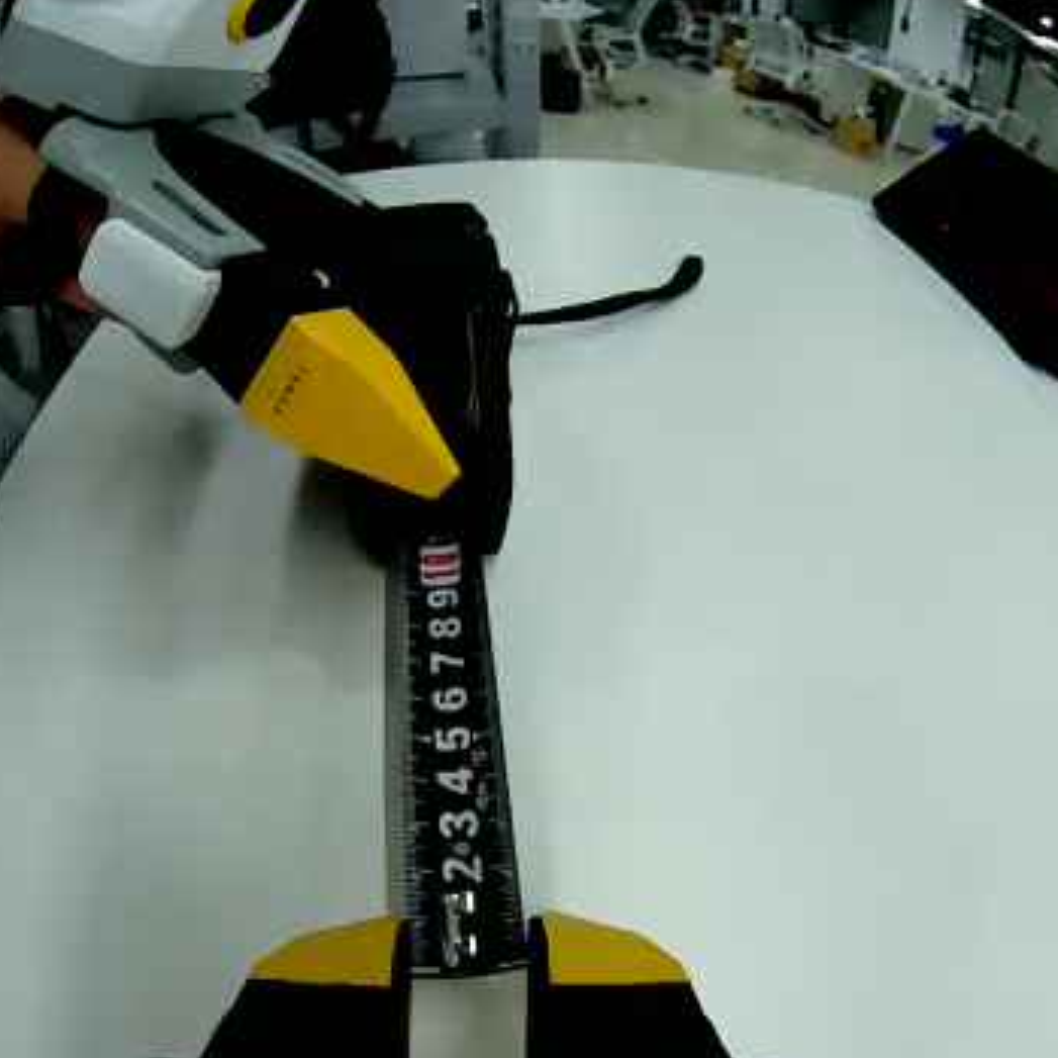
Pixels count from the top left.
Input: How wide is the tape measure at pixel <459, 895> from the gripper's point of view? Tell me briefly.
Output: Around 2.1 cm across.
